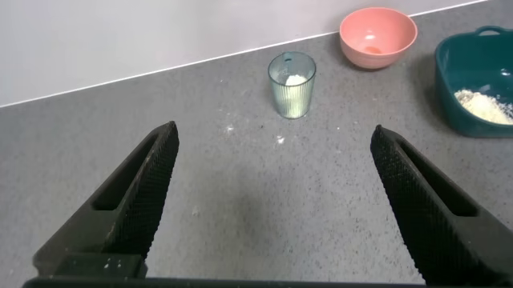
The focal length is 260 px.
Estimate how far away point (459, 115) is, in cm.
41.0
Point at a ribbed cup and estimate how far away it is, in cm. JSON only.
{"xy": [292, 66], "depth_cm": 48.8}
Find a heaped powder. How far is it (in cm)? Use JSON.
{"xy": [494, 111], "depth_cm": 43.3}
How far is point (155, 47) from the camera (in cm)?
61.5
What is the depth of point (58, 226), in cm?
49.0
